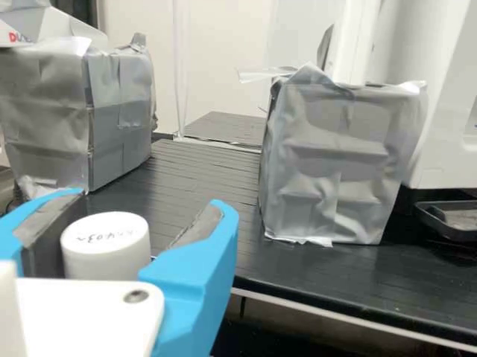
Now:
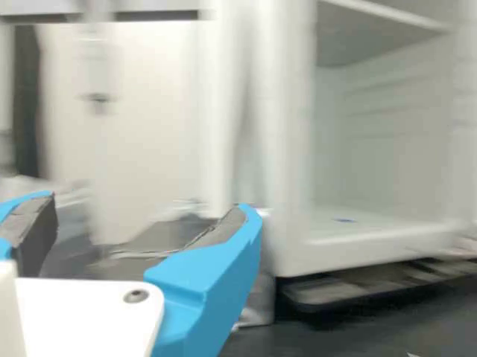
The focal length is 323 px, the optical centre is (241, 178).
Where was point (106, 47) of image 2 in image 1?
out of view
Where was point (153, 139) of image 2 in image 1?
[215, 13]
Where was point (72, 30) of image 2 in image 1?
out of view
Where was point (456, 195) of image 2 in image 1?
out of view
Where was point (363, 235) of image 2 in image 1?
out of view
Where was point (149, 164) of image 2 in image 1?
[208, 46]
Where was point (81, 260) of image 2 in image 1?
[141, 134]
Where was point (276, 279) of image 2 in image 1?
[403, 190]
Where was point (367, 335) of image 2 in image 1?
out of view
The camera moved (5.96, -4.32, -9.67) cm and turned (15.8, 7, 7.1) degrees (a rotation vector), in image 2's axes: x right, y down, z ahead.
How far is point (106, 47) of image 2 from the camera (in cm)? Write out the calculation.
Same point in image 1: out of view, so can't triangulate
Depth by eye ≈ 32.7 cm
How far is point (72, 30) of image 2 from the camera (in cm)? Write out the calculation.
Same point in image 1: out of view, so can't triangulate
Depth by eye ≈ 91.6 cm
